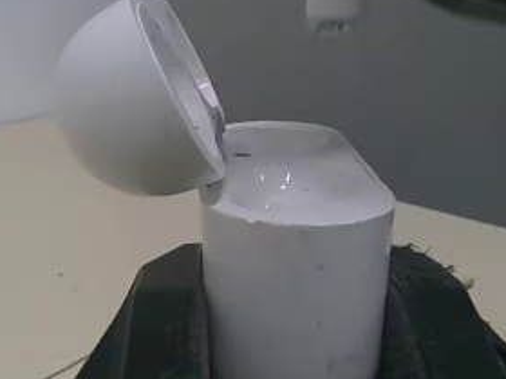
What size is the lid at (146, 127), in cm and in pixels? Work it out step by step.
True size ~ 2.0 cm
Edge pixels: (90, 19), (180, 192)
Size in pixels = sqrt((180 - 90)**2 + (192 - 19)**2) = 195 px
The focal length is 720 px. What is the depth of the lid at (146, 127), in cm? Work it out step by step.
Depth = focal length * true size / size in pixels = 720 * 2.0 / 195 = 7.4 cm
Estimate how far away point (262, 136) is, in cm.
8.1
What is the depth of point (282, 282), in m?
0.070
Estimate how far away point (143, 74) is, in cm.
6.8
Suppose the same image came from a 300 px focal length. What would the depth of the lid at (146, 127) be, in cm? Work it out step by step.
Depth = focal length * true size / size in pixels = 300 * 2.0 / 195 = 3.1 cm
